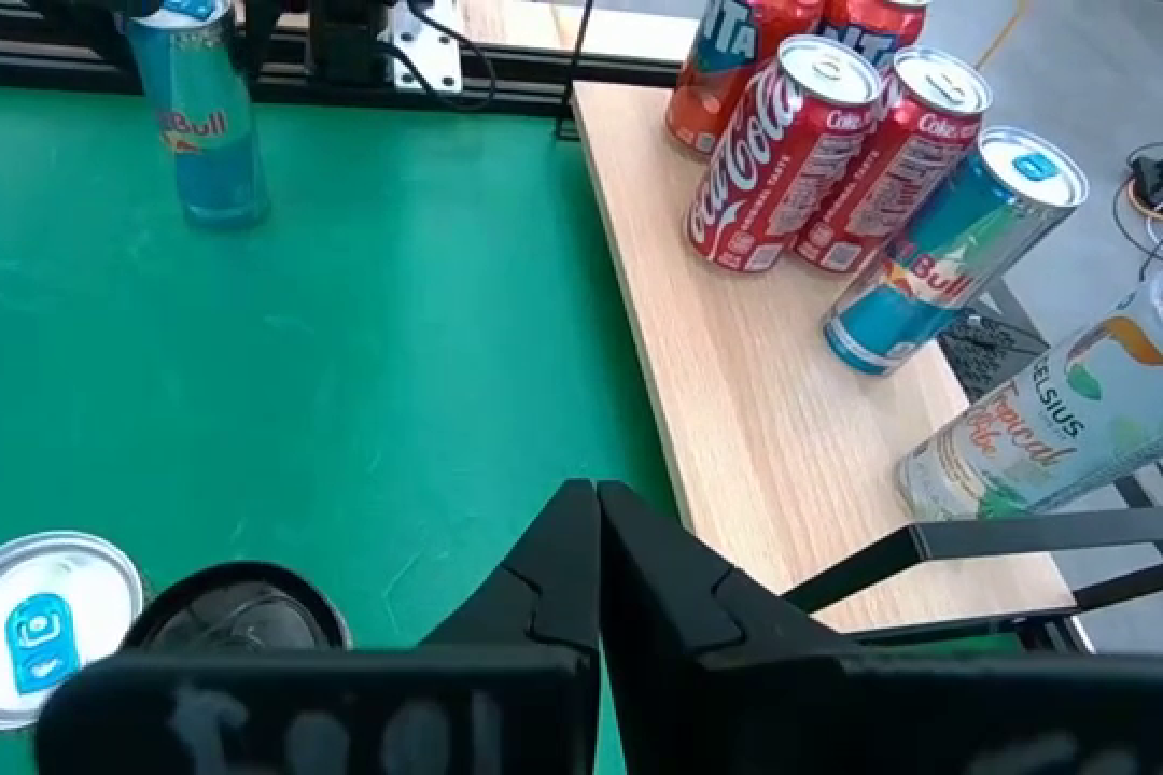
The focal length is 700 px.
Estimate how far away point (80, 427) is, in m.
0.35
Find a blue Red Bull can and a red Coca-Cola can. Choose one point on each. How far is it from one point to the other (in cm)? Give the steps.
Blue Red Bull can: at (1017, 186), depth ≈ 30.6 cm
Red Coca-Cola can: at (795, 132), depth ≈ 34.5 cm
Gap in the image plane ≈ 9.2 cm
Depth gap = 34.5 − 30.6 = 3.9 cm
Distance = √(gap in the image plane² + depth gap²) = √(9.2² + 3.9²) = 10.0 cm
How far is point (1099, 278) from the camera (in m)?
2.01
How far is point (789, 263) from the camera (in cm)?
44.8
